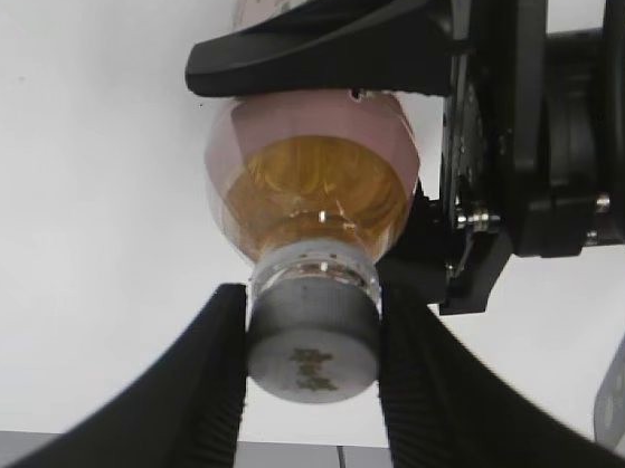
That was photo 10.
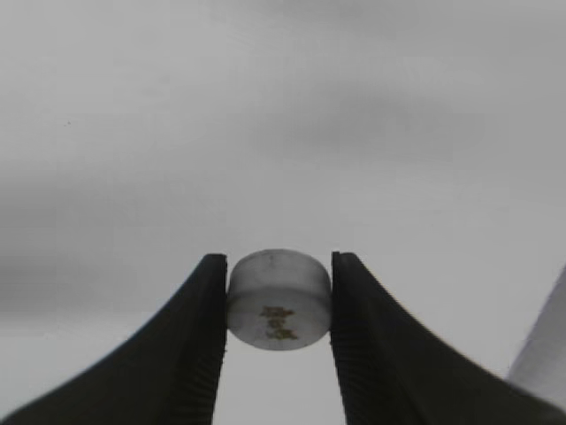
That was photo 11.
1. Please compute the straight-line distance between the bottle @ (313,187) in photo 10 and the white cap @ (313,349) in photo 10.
~4.3 cm
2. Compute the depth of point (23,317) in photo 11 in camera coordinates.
~31.9 cm
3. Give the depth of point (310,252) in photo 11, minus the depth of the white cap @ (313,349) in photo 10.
24.0 cm
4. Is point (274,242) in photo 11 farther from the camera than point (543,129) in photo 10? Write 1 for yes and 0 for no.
1
